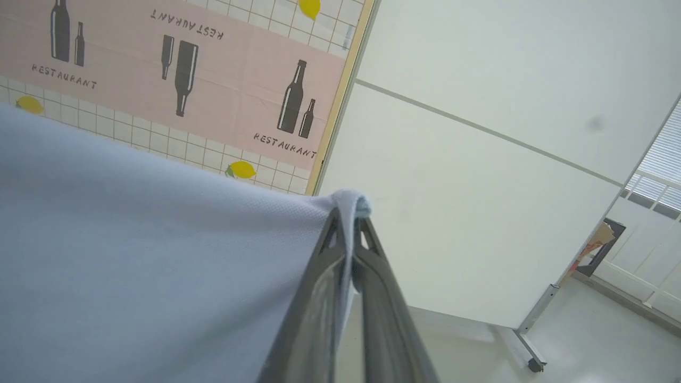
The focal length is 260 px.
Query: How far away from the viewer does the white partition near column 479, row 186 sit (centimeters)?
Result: 97.2
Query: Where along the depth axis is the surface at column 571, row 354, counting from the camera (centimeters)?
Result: 130.0
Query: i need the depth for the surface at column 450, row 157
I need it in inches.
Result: 36.5
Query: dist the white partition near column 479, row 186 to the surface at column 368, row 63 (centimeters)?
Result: 59.1
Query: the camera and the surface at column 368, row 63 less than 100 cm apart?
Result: yes
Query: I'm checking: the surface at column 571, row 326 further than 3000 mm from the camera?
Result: no
